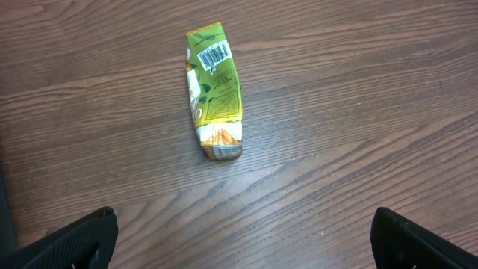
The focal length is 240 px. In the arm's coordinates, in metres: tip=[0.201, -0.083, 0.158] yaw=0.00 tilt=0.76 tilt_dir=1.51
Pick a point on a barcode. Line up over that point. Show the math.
Barcode: at (216, 53)
Spot straight below the gripper: (228, 214)
Error right in the picture ≈ -0.016 m
Error up in the picture ≈ 0.152 m
Picture right, in the arm's axes = (cos(yaw), sin(yaw)) = (cos(0.00), sin(0.00)) = (1.000, 0.000)
Picture up, in the arm's axes = (-sin(yaw), cos(yaw)) = (0.000, 1.000)
Move = error right × picture right + error up × picture up = -0.016 × (1.000, 0.000) + 0.152 × (0.000, 1.000) = (-0.016, 0.152) m
Target = tip + move = (0.201, -0.083) + (-0.016, 0.152) = (0.185, 0.069) m
Length of the move = √((-0.016)² + 0.152²) = 0.153 m
Already lined up (within 0.02 m)? 0.153 ≥ 0.02, so no
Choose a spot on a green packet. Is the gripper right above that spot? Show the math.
Green packet: at (213, 78)
Spot straight below the gripper: (228, 214)
Error right in the picture ≈ -0.019 m
Error up in the picture ≈ 0.128 m
Picture right, in the arm's axes = (cos(yaw), sin(yaw)) = (cos(0.00), sin(0.00)) = (1.000, 0.000)
Picture up, in the arm's axes = (-sin(yaw), cos(yaw)) = (0.000, 1.000)
Move = error right × picture right + error up × picture up = -0.019 × (1.000, 0.000) + 0.128 × (0.000, 1.000) = (-0.019, 0.128) m
Target = tip + move = (0.201, -0.083) + (-0.019, 0.128) = (0.182, 0.045) m
Length of the move = √((-0.019)² + 0.128²) = 0.129 m
Lined up (within 0.02 m)? 0.129 ≥ 0.02, so no
